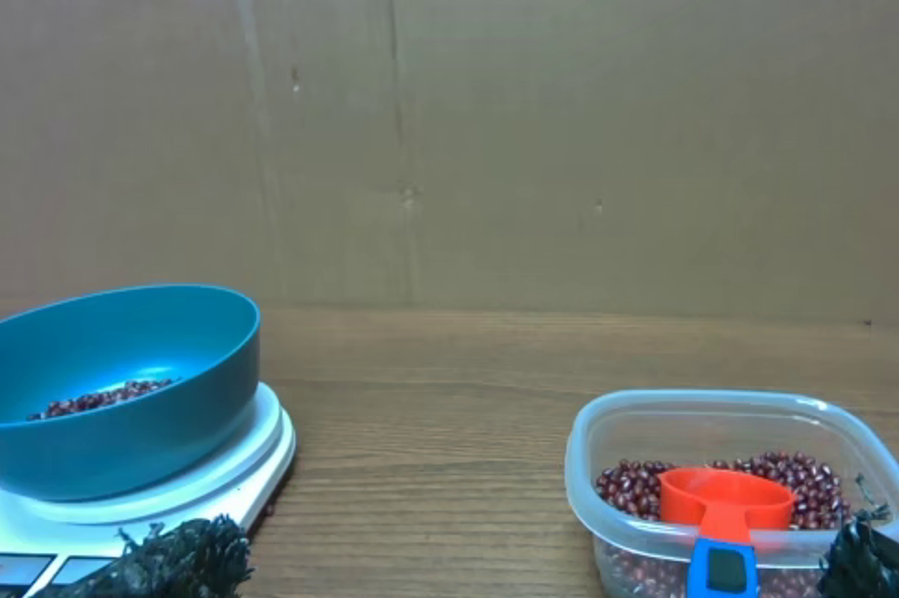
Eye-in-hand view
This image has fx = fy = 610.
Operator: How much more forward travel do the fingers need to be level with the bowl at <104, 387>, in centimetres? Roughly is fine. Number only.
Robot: 28
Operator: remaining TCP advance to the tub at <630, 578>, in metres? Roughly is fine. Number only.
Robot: 0.13
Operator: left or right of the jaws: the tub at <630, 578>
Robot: right
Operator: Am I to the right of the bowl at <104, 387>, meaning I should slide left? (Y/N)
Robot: Y
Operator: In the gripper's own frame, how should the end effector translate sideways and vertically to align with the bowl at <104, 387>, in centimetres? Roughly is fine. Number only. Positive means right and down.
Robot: [-29, 13]
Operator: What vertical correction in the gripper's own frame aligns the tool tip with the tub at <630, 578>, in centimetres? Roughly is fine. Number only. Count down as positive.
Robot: 15
